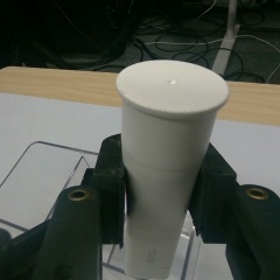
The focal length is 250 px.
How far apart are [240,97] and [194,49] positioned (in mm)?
1149

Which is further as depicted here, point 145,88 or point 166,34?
point 166,34

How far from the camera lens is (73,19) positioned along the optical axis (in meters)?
1.244

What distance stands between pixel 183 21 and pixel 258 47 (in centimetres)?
51.2

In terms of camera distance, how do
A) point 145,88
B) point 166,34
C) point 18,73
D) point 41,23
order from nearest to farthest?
point 145,88 → point 18,73 → point 41,23 → point 166,34

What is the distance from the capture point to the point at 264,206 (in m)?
0.066

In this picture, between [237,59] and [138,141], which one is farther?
[237,59]

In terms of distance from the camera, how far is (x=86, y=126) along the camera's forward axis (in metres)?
0.331

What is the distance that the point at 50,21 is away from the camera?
1.254 meters

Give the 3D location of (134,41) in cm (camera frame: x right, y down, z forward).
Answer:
(-3.3, -60.2, 154.6)

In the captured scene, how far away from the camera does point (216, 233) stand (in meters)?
0.081

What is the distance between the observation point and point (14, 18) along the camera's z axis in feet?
3.461

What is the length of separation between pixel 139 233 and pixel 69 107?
29.8cm

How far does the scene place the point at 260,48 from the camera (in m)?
1.300

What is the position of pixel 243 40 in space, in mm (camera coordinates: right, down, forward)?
(551, -534, 1369)

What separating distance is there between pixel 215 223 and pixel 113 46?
1.422m

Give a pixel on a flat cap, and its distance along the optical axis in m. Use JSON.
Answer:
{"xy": [170, 152], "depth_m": 0.069}

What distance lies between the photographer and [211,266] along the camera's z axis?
8.02 inches
